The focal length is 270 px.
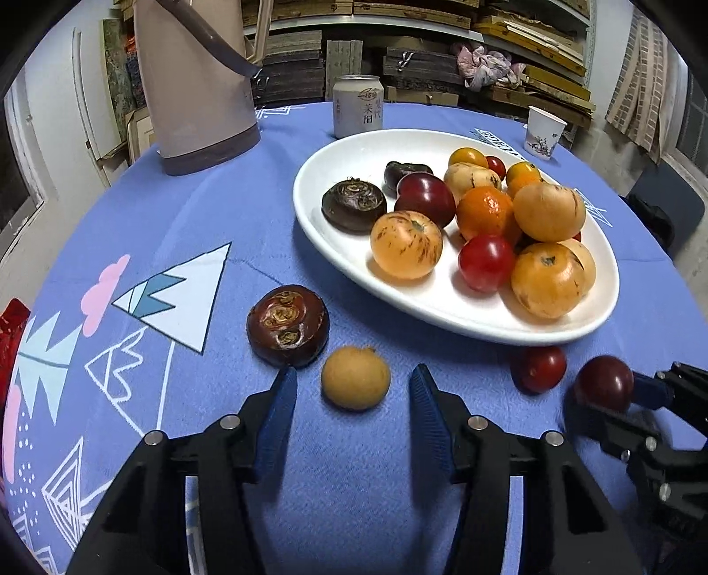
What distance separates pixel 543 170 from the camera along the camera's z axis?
0.30 metres

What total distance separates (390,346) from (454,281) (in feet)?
0.18

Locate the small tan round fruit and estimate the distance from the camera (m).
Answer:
(355, 377), 0.103 m

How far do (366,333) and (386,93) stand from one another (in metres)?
1.33

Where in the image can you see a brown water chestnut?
[287, 325]

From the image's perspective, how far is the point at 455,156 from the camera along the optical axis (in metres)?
0.20

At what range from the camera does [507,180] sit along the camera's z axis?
214 mm

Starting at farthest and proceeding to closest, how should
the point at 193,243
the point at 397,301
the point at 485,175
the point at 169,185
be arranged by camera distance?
the point at 169,185 → the point at 193,243 → the point at 485,175 → the point at 397,301

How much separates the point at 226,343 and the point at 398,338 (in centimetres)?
9.3

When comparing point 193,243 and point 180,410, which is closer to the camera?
point 180,410

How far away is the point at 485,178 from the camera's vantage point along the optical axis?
16.6cm

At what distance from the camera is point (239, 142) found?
0.30m

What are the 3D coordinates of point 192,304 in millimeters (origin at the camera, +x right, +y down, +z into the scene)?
(-104, 2, 152)

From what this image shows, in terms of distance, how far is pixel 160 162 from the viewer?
321mm

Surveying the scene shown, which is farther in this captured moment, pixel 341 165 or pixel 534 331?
pixel 341 165

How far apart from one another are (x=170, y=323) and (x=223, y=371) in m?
0.06

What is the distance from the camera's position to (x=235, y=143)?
0.29 meters

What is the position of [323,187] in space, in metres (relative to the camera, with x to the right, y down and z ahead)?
(-0.024, -0.084, 0.189)

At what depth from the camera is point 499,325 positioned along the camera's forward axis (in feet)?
0.43
